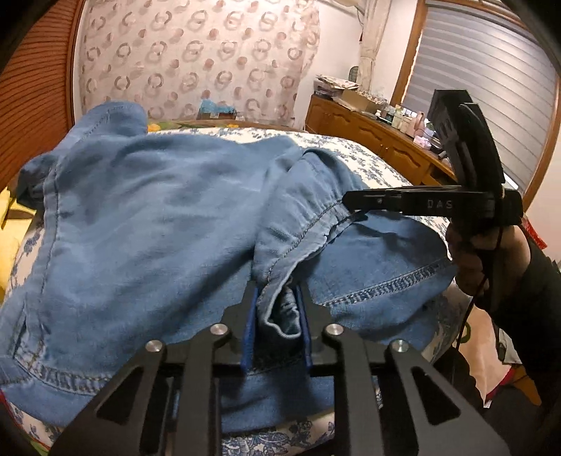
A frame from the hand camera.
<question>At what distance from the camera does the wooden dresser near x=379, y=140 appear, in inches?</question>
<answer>Approx. 54.9 inches</answer>
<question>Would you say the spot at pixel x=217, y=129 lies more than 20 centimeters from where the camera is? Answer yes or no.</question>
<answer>Yes</answer>
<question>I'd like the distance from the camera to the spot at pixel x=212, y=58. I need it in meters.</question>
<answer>Approx. 1.370 meters</answer>
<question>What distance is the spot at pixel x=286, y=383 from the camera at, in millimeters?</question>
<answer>Approx. 95 millimeters</answer>
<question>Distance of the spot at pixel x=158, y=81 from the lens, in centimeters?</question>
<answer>Approx. 130.2 centimeters</answer>
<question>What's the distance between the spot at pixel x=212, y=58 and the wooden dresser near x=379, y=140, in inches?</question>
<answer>Approx. 62.6 inches</answer>
